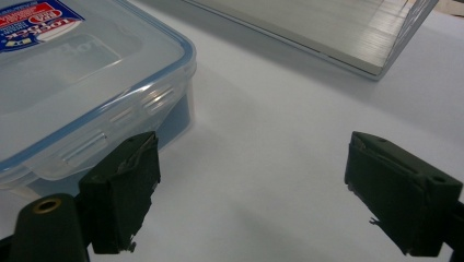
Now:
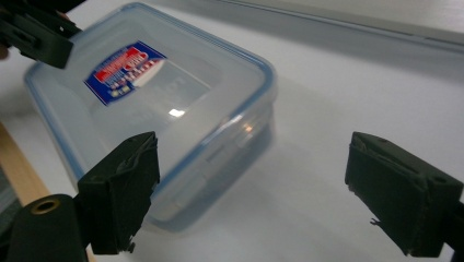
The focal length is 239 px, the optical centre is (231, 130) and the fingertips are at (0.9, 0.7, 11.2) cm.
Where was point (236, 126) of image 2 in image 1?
[147, 92]
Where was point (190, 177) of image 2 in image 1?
[89, 136]
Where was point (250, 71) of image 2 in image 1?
[170, 45]
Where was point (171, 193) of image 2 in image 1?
[61, 150]
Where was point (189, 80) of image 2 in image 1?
[105, 45]
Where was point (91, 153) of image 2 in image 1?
out of view
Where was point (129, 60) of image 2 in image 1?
[38, 14]
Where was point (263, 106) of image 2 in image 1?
[178, 78]
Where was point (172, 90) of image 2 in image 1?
[84, 50]
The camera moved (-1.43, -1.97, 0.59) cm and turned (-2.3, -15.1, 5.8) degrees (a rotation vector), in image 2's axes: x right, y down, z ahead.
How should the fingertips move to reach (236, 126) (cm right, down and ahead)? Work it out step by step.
In image 1: (147, 92)
Lens distortion: small
Corrected for the turn = (147, 92) rotated by (2.3, 15.1, -5.8) degrees = (209, 90)
Disparity in y = 90 − 126 = -36 px
Pixels from centre = 90 − 130 = -40 px
Depth = (focal length × move down − pixels from centre × move ahead) / disparity = (239 × (-1.97) − (-40) × 0.59) / (-36) = (-470.83 − (-23.6)) / (-36) = -447.23 / (-36) = 12.4 cm
Right of the camera = (x − centre x) × depth / focal length = (236 − 231) × 12.4 / 239 = 0.3 cm
Down from the camera = (y − centre y) × depth / focal length = (126 − 130) × 12.4 / 239 = -0.2 cm
Offset = (right, down, depth) − fingertips = (0.3, -0.2, 12.4) − (0.9, 0.7, 11.2) = (-0.6, -0.9, 1.2) cm
If I closed now, would that point be between the fingertips? maybe
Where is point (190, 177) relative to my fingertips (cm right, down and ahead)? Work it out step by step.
In image 1: (89, 136)
Lens distortion: small
Corrected for the turn = (89, 136) rotated by (2.3, 15.1, -5.8) degrees = (165, 136)
Disparity in y = 136 − 177 = -41 px
Pixels from centre = 136 − 130 = 6 px
Depth = (focal length × move down − pixels from centre × move ahead) / disparity = (239 × (-1.97) − 6 × 0.59) / (-41) = (-470.83 − 3.54) / (-41) = -474.37 / (-41) = 11.6 cm
Right of the camera = (x − centre x) × depth / focal length = (190 − 231) × 11.6 / 239 = -2.0 cm
Down from the camera = (y − centre y) × depth / focal length = (177 − 130) × 11.6 / 239 = 2.3 cm
Offset = (right, down, depth) − fingertips = (-2.0, 2.3, 11.6) − (0.9, 0.7, 11.2) = (-2.9, 1.6, 0.4) cm
If I closed now, would that point be between the fingertips? maybe
